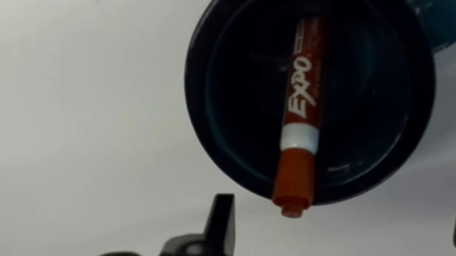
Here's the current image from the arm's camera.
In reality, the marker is 1.7 cm wide.
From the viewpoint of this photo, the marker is 18.5 cm away.
